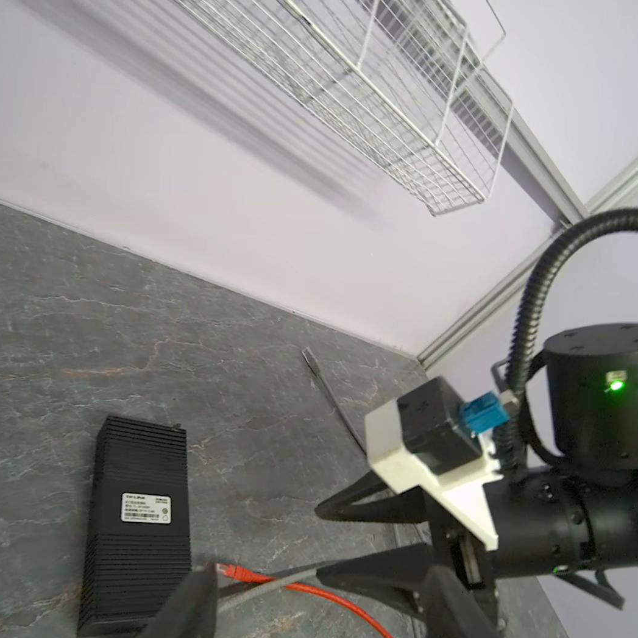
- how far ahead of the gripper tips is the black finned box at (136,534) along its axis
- 14.7 cm.
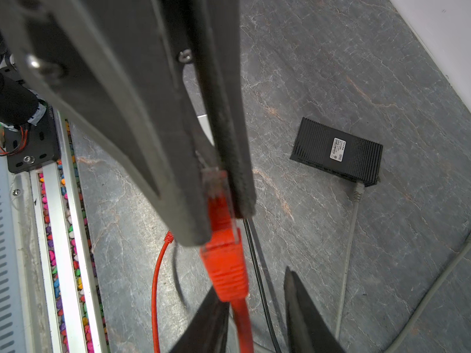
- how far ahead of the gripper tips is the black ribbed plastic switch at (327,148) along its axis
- 24.2 cm.
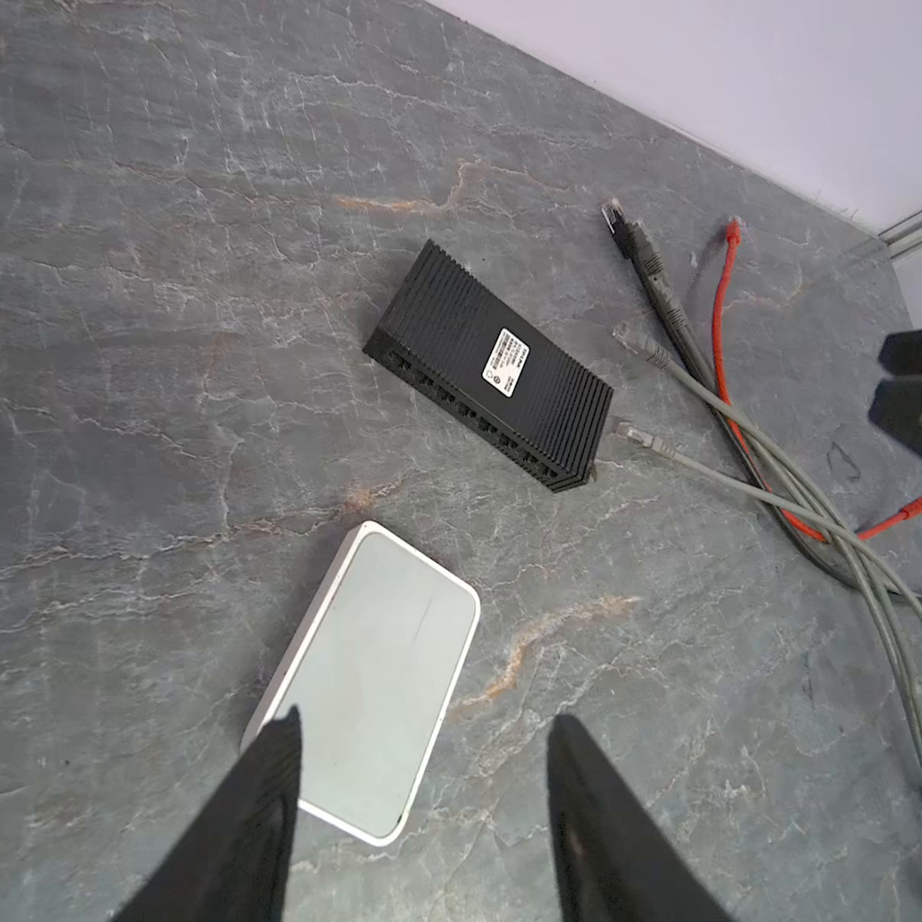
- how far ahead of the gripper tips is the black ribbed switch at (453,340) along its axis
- 21.2 cm.
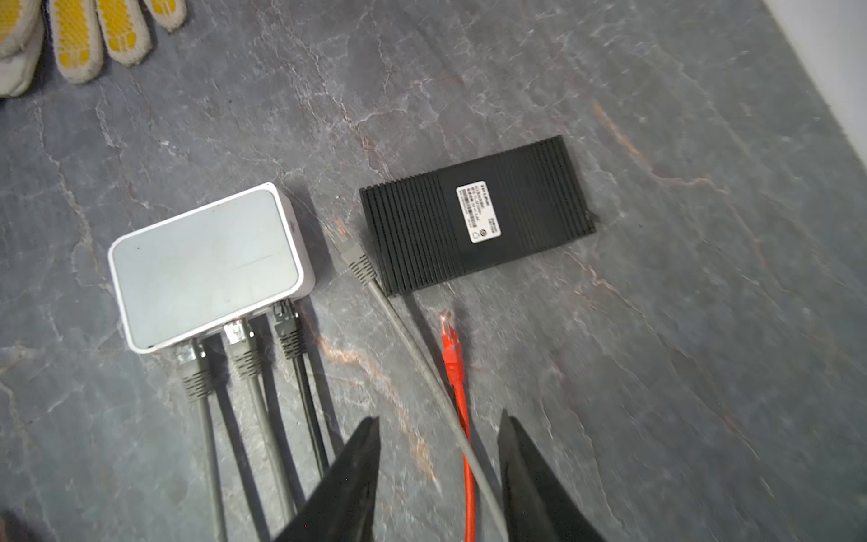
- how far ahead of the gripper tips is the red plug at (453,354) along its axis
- 9.0 cm.
